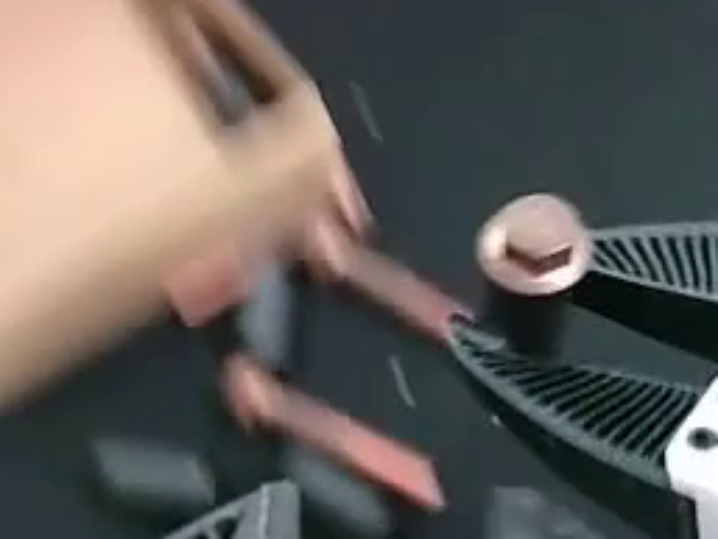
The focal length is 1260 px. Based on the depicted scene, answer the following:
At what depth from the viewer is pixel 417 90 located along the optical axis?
1.549 feet

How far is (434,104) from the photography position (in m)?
0.467

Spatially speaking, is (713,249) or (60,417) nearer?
(713,249)

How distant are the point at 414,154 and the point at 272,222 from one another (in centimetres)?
6.0

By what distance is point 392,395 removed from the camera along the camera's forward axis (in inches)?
16.02

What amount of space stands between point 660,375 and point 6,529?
8.47 inches

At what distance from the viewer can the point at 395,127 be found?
0.465 metres

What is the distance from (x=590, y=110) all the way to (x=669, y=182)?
42 millimetres

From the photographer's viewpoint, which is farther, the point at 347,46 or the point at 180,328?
the point at 347,46

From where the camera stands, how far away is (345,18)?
0.497 meters

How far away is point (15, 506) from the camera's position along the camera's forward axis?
16.15 inches

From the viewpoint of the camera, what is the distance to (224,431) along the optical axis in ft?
1.348

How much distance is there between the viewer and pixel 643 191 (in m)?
0.431

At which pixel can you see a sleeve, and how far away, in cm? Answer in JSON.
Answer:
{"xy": [149, 470], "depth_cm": 39.9}

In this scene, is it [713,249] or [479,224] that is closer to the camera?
[713,249]

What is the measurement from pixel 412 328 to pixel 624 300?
0.167 m

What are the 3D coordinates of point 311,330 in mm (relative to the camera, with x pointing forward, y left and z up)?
(426, 16, -21)

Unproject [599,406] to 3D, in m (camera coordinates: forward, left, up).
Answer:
(0.231, -0.045, -0.025)
